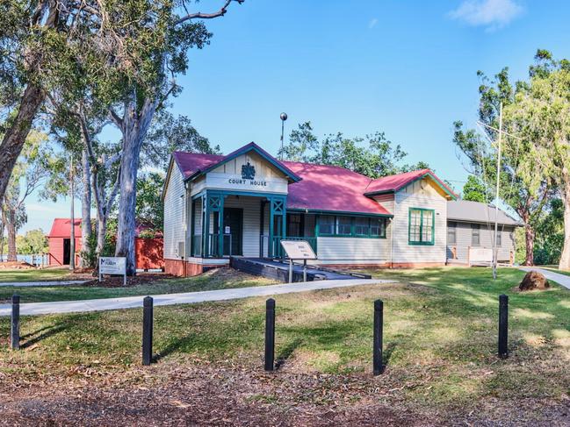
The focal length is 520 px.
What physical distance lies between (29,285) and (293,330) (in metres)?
12.5

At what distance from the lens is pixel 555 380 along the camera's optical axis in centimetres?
735

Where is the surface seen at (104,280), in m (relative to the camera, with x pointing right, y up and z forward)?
(-7.16, -2.65, 20.59)

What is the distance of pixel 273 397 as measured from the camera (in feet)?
22.6

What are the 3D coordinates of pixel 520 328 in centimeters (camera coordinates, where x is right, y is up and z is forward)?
(452, -221, 996)

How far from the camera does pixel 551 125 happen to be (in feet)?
83.0

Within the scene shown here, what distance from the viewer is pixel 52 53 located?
12.5 m

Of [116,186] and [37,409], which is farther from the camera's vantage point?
[116,186]

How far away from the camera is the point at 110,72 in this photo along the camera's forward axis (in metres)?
13.0

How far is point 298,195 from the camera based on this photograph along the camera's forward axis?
2552 cm

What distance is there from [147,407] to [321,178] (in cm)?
2335

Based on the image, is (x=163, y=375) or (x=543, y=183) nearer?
(x=163, y=375)

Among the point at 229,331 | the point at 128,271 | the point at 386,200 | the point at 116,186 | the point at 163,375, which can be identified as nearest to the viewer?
the point at 163,375

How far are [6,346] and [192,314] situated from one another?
134 inches

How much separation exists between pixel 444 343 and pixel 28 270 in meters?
31.3

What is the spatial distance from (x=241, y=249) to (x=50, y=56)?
517 inches

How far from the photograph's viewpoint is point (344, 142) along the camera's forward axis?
45.0 m

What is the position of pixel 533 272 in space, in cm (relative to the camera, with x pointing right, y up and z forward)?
(736, -174, 1536)

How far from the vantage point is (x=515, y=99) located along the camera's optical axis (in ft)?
89.9

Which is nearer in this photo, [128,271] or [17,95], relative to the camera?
[17,95]

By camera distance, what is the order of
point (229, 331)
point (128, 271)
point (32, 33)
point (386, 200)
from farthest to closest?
point (386, 200) → point (128, 271) → point (32, 33) → point (229, 331)

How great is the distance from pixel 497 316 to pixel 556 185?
20.1 meters

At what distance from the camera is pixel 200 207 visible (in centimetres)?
2359
